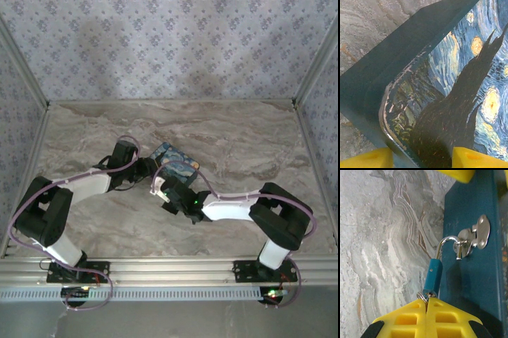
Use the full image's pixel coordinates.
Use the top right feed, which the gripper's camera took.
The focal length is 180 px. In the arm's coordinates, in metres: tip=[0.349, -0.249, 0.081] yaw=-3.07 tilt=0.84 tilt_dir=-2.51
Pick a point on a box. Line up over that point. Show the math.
Box: at (469, 83)
Spot straight below the gripper: (422, 157)
Offset right in the image ~ 0.027 m
Offset up in the image ~ 0.037 m
Image right, in the arm's axes = (cos(yaw), sin(yaw)) = (cos(-3.07), sin(-3.07)) = (-0.997, -0.072)
Image up, in the arm's axes = (-sin(yaw), cos(yaw)) = (0.072, -0.997)
Move = offset right * image right + offset up * image up = 0.027 * (-0.997, -0.072) + 0.037 * (0.072, -0.997) = (-0.024, -0.039) m
Goal = tip + move = (0.349, -0.249) + (-0.024, -0.039) = (0.325, -0.288) m
Length of the move = sqrt((-0.024)**2 + (-0.039)**2) = 0.046 m
Lined up before moving (within 0.02 m)? 0.046 >= 0.02, so no
